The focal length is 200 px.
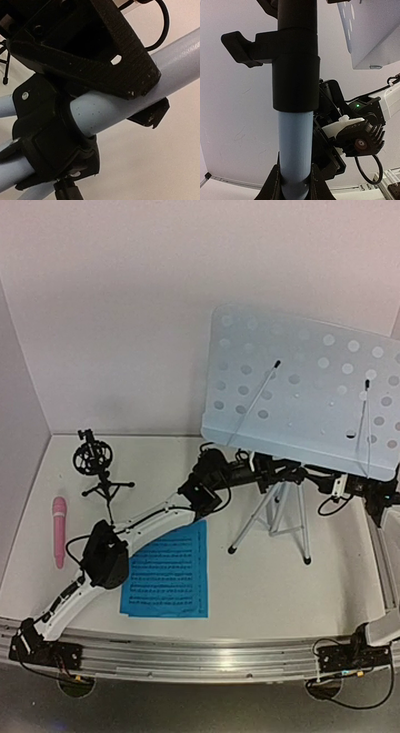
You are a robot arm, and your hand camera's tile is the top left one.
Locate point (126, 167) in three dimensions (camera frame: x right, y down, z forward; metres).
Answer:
(0.074, 0.178, 0.509)

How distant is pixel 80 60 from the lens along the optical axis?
8.5cm

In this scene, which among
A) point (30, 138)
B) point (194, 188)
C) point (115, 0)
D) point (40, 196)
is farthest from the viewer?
point (194, 188)

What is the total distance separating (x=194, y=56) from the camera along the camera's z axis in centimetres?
7.3

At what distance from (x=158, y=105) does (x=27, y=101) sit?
2.50 inches

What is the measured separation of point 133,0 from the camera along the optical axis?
0.488 ft

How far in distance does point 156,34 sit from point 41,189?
73.3 cm

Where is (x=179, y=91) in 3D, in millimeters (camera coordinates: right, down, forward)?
(236, -28, 558)

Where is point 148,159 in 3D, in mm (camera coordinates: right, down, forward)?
(131, 152, 493)

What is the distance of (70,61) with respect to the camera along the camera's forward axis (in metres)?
0.086

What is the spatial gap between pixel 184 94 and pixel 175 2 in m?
0.480

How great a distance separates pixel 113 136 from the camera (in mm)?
581

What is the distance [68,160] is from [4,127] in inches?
18.58

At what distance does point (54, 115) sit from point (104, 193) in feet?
1.579

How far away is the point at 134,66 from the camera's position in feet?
0.244

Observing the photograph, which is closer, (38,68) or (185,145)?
(38,68)

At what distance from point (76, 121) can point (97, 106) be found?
1.1cm

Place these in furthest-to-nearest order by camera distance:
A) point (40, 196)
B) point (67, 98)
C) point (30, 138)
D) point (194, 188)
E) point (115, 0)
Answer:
point (194, 188) > point (115, 0) > point (40, 196) > point (67, 98) > point (30, 138)

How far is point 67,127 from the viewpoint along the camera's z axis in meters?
0.081

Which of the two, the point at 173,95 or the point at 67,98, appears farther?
the point at 173,95

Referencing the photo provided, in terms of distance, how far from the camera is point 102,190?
0.500 metres

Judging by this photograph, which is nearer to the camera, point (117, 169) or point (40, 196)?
point (40, 196)

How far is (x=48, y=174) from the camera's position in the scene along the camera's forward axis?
6.5cm
